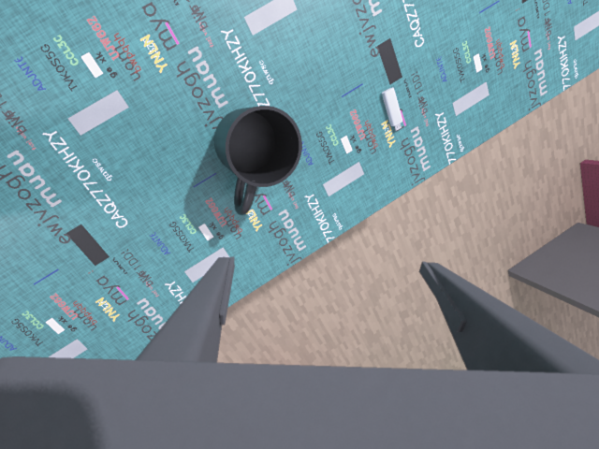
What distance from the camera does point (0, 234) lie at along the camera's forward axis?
0.294 meters

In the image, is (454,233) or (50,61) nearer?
(50,61)

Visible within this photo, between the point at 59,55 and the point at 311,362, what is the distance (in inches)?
57.34

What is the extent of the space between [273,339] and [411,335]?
704 millimetres

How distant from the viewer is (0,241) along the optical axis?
0.295m

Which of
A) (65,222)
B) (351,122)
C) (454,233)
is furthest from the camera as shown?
(454,233)

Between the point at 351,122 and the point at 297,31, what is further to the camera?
the point at 351,122

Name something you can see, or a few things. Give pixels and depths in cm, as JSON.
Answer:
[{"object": "mug", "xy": [257, 150], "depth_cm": 36.2}, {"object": "plug", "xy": [392, 108], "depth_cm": 40.4}]

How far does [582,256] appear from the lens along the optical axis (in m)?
1.648

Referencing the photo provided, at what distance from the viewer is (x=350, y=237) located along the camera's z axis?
1.355 meters

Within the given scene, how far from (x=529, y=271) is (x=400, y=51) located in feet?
5.474

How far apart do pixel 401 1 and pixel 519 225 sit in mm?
1619

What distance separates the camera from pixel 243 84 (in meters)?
0.340

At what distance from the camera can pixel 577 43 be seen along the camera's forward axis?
486 mm

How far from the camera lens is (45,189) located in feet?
0.976

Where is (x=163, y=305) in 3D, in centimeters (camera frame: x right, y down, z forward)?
(-16.5, 9.8, 37.8)

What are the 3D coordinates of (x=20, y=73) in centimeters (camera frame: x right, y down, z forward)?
(-24.9, -13.4, 26.5)

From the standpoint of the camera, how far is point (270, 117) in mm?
333
